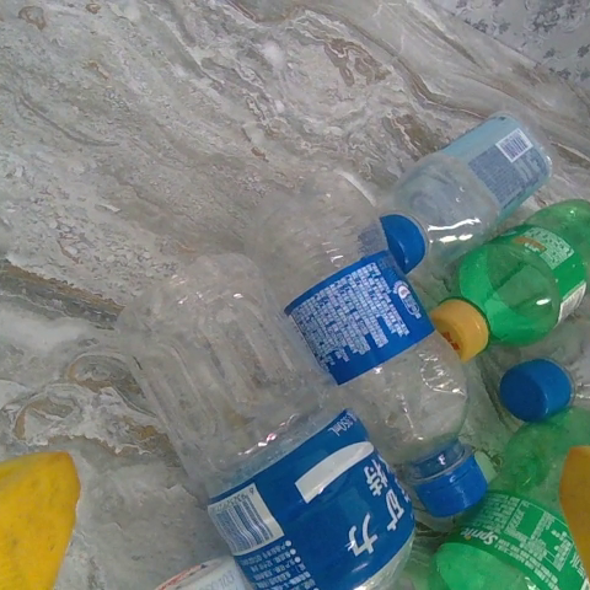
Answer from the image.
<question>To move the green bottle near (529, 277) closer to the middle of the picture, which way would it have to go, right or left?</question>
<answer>left</answer>
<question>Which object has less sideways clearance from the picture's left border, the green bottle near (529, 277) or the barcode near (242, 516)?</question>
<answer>the barcode</answer>
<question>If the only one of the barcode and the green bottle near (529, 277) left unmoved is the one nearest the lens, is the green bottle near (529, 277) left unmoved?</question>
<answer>no</answer>
